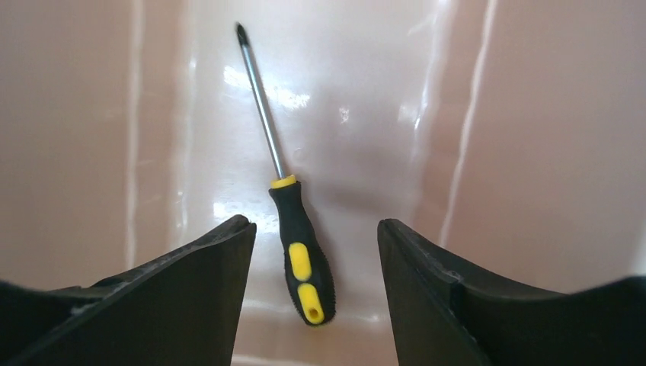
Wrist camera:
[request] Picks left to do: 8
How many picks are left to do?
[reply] There are 8 picks left to do.
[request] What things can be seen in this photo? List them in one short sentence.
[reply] There is a screwdriver in a pale, shiny bin, with two dark gripper fingers in front.
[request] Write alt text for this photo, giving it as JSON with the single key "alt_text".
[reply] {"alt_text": "A screwdriver with a black and yellow handle lies in a pale, shiny bin, between two dark gripper fingers."}
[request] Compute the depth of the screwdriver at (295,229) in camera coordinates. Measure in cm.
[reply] 20.6 centimeters.
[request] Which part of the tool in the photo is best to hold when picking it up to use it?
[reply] The handle
